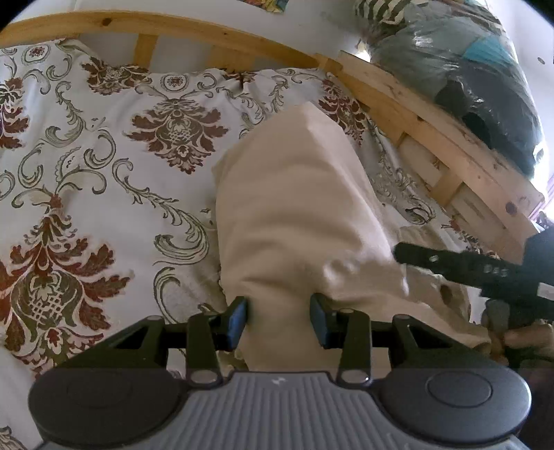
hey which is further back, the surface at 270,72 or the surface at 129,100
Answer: The surface at 270,72.
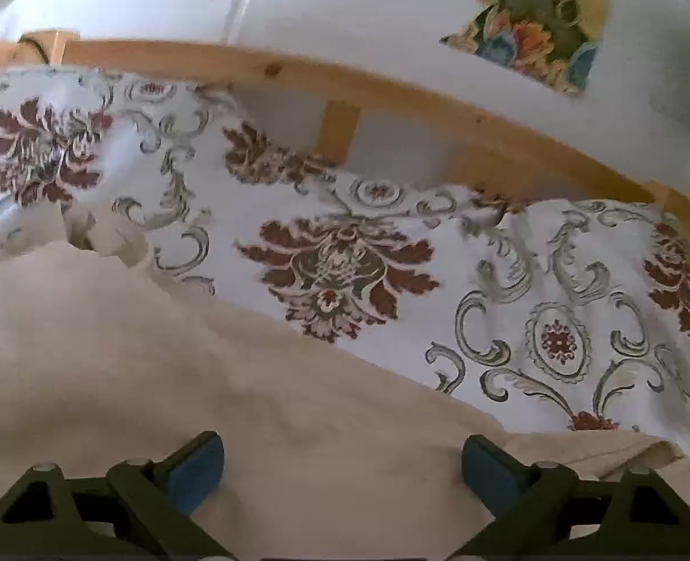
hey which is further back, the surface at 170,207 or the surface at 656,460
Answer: The surface at 170,207.
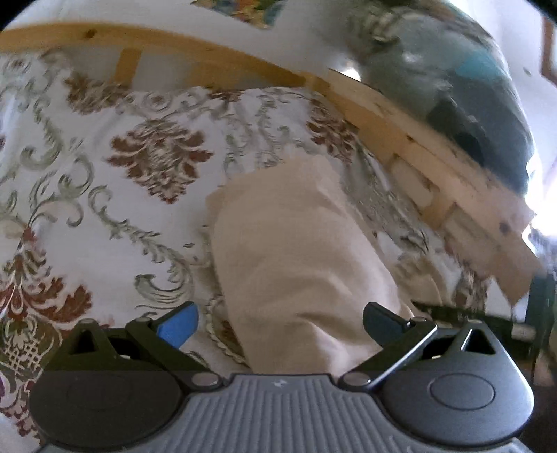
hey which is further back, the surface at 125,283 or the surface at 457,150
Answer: The surface at 457,150.
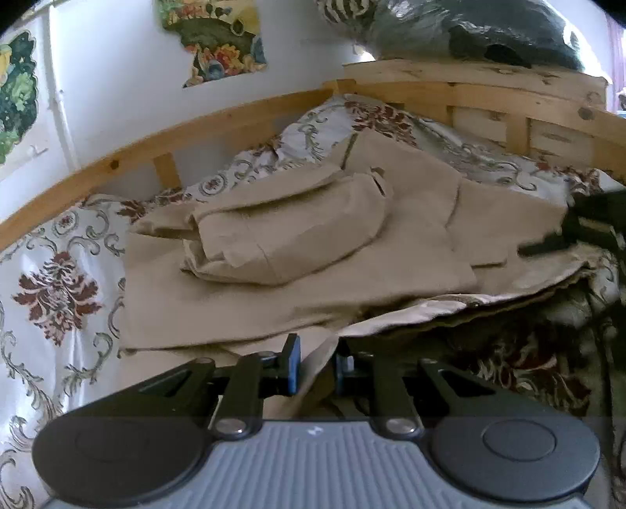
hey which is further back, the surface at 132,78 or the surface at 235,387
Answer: The surface at 132,78.
